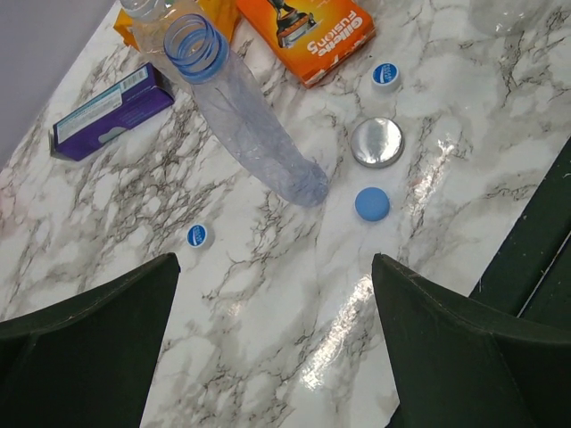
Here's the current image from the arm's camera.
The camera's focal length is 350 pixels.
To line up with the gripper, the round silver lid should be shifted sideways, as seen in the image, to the left.
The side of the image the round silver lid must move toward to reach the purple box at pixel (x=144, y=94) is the left.
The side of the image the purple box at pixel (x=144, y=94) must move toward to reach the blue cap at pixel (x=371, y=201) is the right.
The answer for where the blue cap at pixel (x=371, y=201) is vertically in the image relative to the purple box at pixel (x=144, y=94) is down.
